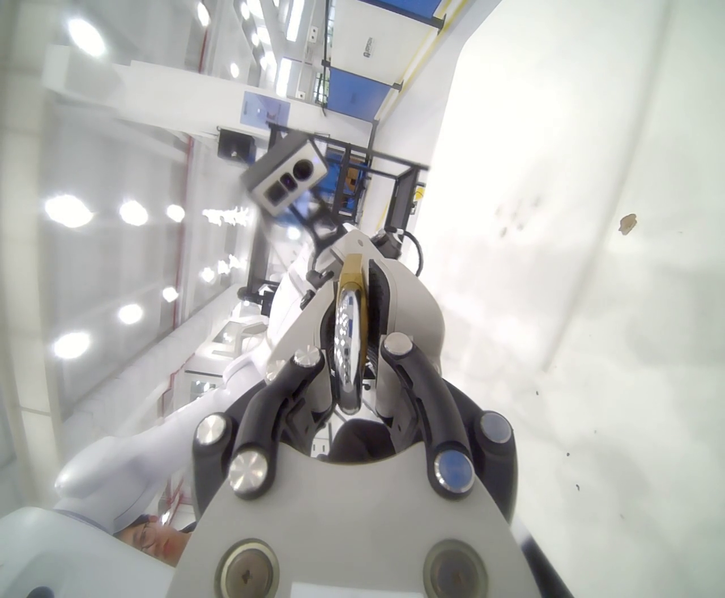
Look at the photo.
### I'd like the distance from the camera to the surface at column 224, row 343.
561.1 cm

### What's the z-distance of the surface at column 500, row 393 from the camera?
26.6 cm

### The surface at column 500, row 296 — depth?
29.0 cm

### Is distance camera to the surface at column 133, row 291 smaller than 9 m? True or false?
true

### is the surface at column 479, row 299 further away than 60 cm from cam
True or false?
false

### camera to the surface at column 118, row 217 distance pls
386.0 cm

